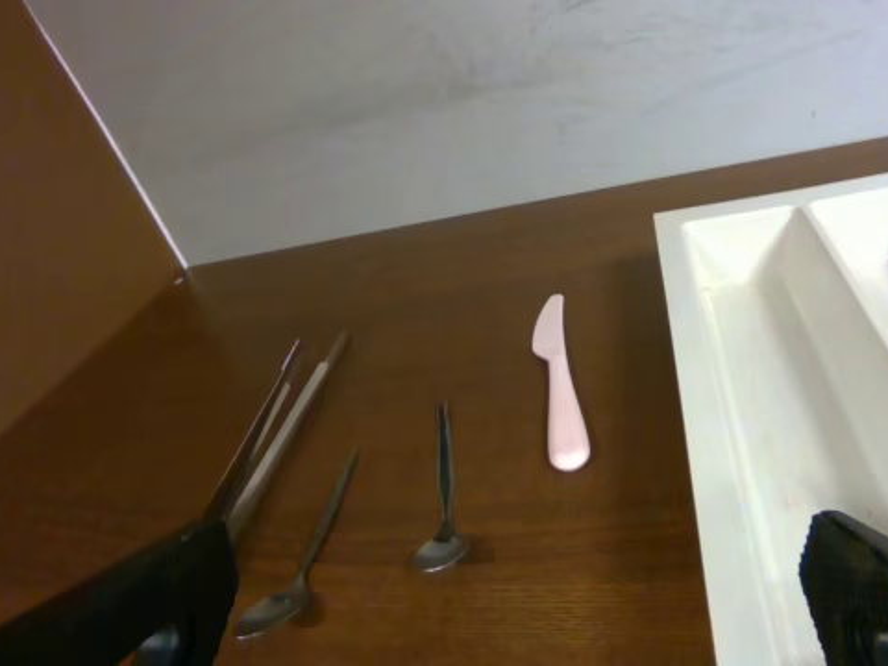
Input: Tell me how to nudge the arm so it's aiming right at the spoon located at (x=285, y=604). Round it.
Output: Move the gripper 4 in to the left and 7 in down.
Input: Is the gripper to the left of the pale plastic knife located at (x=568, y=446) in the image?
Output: yes
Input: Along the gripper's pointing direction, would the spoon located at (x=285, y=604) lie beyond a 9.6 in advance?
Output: no
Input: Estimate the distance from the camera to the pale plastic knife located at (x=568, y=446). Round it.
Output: The pale plastic knife located at (x=568, y=446) sits about 12 in away.
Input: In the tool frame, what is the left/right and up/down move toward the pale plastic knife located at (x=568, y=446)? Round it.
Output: In gripper coordinates, pointing the fingers straight at the pale plastic knife located at (x=568, y=446) calls for a shift of 1 in to the right and 5 in down.
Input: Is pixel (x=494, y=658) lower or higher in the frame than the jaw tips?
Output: Pixel (x=494, y=658) is lower in the frame.
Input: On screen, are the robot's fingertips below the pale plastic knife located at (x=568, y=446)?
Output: Yes.
